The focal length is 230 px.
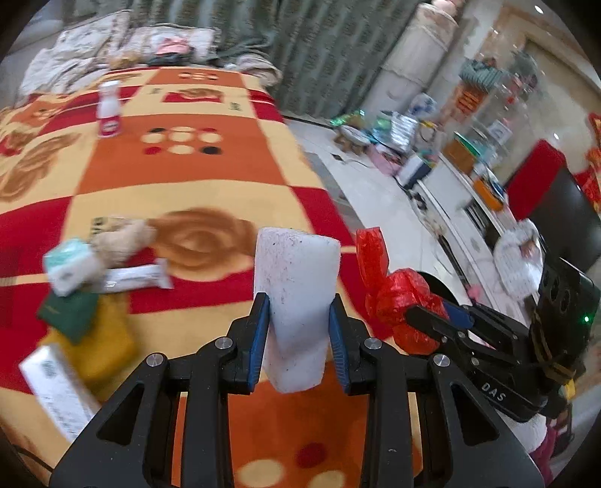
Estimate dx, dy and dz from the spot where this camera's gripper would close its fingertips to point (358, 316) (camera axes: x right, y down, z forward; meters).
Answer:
(0.072, 0.049, 0.128)

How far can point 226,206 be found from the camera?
0.952ft

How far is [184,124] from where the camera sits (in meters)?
0.379

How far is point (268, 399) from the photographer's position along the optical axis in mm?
171

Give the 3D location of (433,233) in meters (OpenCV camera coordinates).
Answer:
(1.001, -0.087, 1.502)

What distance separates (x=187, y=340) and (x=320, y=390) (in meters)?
0.134

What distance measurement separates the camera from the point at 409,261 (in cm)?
119.4

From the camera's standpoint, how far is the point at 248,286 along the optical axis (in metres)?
0.235

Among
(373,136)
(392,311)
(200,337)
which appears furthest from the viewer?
(373,136)

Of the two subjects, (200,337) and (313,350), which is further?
(200,337)

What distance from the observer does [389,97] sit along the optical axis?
5.818ft

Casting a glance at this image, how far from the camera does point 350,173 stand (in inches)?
61.13

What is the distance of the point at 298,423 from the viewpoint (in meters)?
0.164

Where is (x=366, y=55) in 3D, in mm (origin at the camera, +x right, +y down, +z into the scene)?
(658, -1819, 1584)

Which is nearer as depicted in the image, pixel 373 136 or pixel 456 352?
pixel 456 352

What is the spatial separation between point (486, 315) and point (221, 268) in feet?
0.886

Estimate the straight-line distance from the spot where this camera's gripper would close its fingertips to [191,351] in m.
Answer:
0.119

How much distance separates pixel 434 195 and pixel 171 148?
1.779 meters

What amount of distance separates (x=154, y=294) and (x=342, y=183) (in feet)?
4.512

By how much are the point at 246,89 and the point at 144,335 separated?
2.416 feet

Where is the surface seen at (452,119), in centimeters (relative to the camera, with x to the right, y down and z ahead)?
(142.0, -116.0, 153.6)

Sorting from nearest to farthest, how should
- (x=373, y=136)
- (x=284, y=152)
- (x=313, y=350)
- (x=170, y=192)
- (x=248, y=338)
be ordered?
1. (x=248, y=338)
2. (x=313, y=350)
3. (x=170, y=192)
4. (x=284, y=152)
5. (x=373, y=136)

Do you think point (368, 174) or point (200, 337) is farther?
point (368, 174)

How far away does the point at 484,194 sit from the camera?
1.132 m

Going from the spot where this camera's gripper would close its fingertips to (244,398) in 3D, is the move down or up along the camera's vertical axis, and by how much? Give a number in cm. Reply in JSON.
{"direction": "down", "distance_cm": 9.8}

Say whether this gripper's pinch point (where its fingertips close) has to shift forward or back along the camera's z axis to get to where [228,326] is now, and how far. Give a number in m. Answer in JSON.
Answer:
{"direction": "forward", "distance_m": 0.071}

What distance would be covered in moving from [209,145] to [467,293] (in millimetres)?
1673
